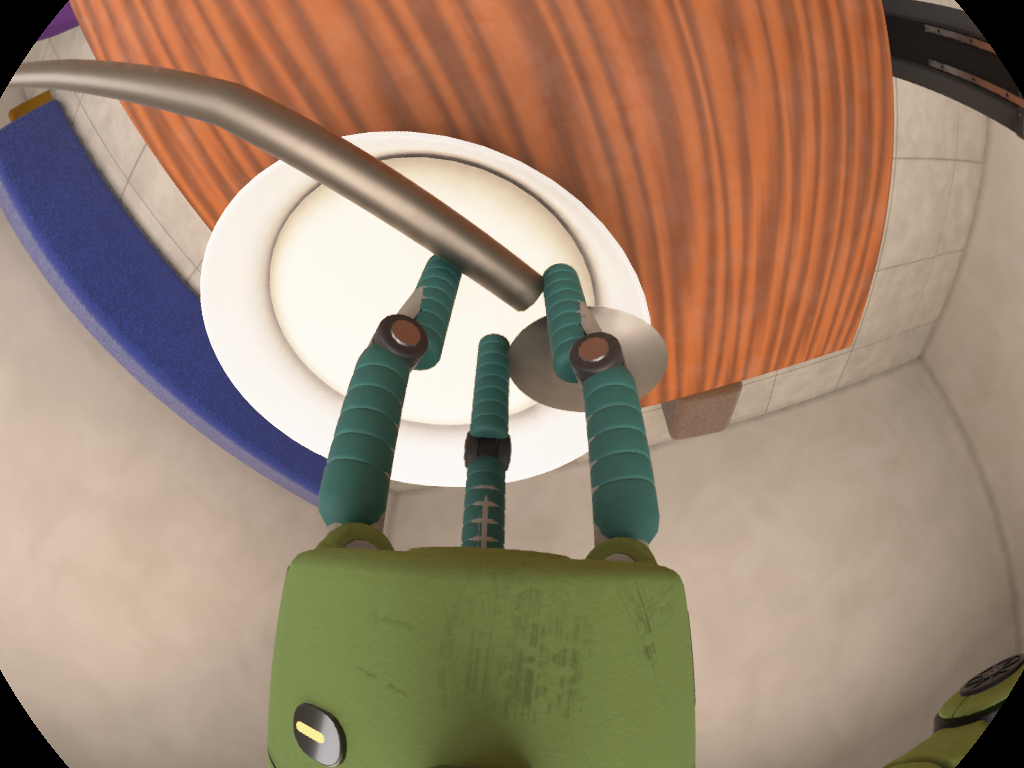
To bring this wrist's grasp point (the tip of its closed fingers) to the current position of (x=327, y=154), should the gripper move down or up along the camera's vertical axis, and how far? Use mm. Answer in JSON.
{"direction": "up", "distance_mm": 43}

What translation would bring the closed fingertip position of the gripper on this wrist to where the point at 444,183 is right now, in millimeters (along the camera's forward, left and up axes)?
(115, 48, 132)

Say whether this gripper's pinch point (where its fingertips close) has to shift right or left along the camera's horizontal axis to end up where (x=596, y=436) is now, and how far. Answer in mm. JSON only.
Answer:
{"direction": "right", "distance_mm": 24}

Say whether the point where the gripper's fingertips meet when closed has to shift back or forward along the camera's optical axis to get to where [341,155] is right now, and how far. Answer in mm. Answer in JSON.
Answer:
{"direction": "back", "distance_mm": 48}

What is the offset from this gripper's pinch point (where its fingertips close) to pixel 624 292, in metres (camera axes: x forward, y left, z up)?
(0.134, -0.093, 0.047)

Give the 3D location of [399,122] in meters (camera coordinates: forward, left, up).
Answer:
(0.257, 0.106, 0.245)

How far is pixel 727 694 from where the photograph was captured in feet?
3.396

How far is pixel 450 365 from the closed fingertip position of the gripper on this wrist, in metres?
0.246

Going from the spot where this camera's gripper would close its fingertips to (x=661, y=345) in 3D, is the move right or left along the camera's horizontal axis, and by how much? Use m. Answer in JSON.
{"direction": "right", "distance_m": 0.063}

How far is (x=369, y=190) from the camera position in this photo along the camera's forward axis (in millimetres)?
88

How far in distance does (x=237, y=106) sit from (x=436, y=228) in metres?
0.081

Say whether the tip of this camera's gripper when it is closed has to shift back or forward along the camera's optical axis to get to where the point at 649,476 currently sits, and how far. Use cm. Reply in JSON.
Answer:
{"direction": "back", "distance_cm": 6.1}

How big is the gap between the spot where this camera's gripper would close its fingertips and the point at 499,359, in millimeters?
19

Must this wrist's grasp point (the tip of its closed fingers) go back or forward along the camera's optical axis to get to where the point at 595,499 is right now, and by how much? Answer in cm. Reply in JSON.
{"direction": "back", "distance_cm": 6.0}

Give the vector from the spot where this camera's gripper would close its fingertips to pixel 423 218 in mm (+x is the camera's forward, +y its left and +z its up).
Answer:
(-31, 22, 26)

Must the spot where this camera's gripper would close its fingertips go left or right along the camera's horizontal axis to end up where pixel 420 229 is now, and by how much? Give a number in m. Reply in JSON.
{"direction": "left", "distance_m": 0.023}

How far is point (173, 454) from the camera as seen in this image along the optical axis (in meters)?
1.146

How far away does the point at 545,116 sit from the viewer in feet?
0.842
